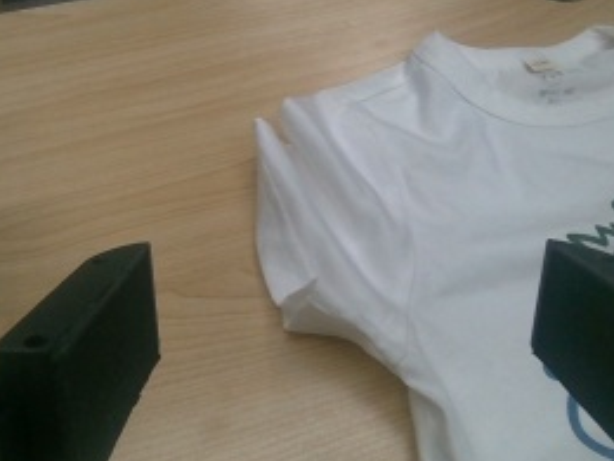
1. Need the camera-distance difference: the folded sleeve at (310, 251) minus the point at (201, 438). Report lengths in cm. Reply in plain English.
About 4.7 centimeters further away.
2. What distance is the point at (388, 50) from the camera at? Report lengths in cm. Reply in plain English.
31.8 centimeters from the camera.
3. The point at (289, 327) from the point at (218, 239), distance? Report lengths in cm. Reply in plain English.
Straight line: 5.4 centimeters.
